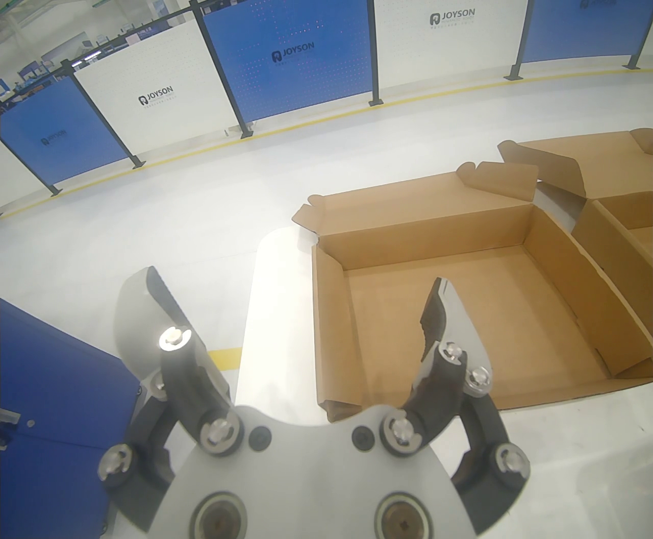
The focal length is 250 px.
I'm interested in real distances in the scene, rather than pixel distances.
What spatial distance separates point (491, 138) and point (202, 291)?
236.9 centimetres

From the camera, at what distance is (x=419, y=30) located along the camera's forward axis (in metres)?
2.159

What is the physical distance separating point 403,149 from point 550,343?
203.7cm

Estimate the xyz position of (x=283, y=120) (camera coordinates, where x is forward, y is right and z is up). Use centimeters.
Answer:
(287.8, -40.1, 177.8)

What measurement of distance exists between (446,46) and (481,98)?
0.627m

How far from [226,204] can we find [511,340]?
2.105 metres

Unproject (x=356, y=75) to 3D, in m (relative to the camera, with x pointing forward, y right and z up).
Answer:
(2.458, 0.414, 2.003)

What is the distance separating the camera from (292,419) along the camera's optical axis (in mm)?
281

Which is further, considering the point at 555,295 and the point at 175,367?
the point at 555,295

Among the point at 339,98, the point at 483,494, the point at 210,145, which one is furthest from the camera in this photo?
the point at 210,145

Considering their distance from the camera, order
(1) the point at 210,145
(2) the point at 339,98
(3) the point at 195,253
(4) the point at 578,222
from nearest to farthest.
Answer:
(4) the point at 578,222 < (3) the point at 195,253 < (2) the point at 339,98 < (1) the point at 210,145

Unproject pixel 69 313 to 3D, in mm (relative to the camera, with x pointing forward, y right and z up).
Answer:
(1620, -1751, -312)

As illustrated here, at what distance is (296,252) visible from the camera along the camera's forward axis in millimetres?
463

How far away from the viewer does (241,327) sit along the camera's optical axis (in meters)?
1.269

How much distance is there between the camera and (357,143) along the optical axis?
7.195ft

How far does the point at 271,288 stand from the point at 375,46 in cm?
293.3

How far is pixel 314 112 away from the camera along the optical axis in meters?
2.766

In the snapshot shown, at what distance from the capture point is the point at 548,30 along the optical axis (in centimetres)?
203.0

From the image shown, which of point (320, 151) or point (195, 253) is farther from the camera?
point (320, 151)

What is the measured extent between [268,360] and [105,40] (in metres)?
3.959

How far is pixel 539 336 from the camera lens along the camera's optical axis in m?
0.278

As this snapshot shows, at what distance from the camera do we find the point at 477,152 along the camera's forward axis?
172.9 centimetres

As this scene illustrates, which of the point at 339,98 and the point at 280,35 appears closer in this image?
the point at 280,35
